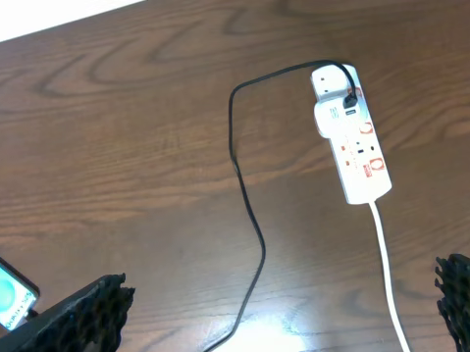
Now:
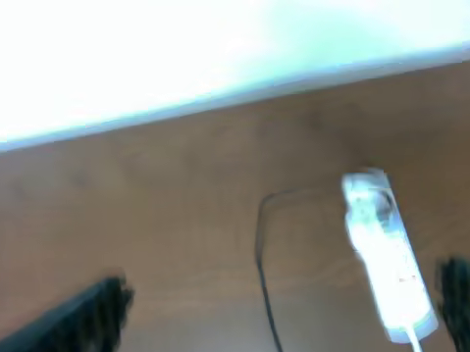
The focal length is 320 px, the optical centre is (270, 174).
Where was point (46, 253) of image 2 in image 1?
[28, 167]
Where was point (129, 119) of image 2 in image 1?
[84, 22]
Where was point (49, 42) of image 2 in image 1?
out of view
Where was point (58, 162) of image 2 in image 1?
[17, 75]
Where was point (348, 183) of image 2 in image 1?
[317, 76]
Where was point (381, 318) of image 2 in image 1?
[347, 199]
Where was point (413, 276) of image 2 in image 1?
[377, 160]
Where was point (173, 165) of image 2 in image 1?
[139, 70]
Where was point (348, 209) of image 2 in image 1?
[317, 99]
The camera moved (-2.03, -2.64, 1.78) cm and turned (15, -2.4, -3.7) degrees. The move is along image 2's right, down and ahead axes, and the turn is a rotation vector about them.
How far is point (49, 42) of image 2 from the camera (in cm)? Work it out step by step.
Match in image 1: out of view, so can't triangulate
Depth by eye ≈ 42.0 cm
